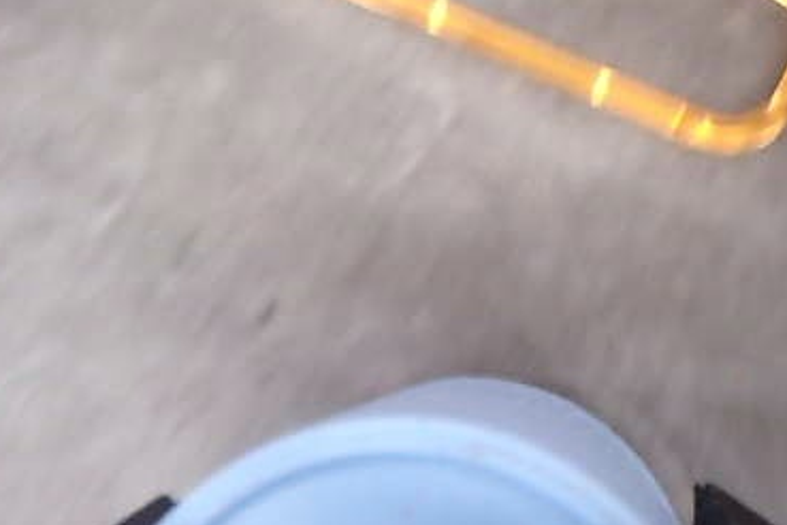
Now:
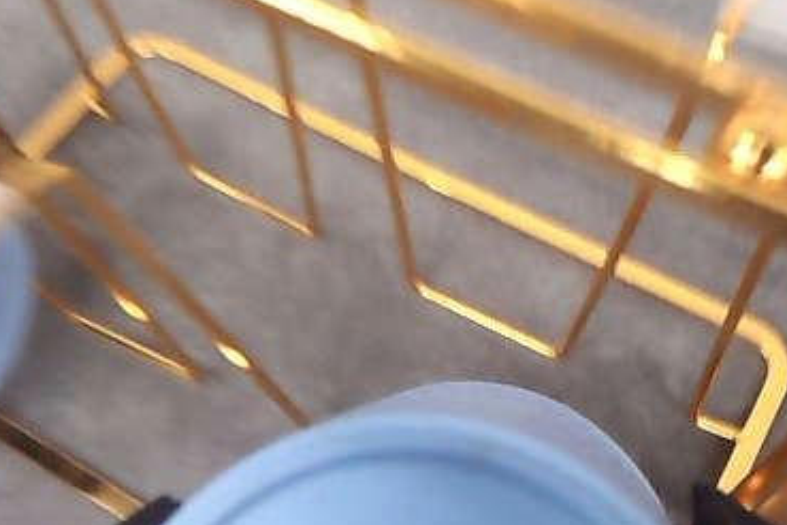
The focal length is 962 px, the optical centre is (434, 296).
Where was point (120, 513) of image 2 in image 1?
out of view
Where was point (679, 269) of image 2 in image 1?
out of view
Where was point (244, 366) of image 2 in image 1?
out of view
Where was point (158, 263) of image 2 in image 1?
out of view
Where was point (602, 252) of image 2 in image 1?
out of view
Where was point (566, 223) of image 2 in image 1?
out of view
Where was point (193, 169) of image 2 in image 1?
out of view
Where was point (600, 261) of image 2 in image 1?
out of view
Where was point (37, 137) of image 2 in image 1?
out of view
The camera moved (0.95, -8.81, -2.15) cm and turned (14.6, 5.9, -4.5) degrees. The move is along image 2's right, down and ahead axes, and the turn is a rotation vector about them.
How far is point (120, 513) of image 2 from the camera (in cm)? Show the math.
Same point in image 1: out of view, so can't triangulate
Depth by eye ≈ 25.1 cm
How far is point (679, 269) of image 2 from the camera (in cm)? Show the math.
Same point in image 1: out of view, so can't triangulate
Depth by eye ≈ 27.2 cm
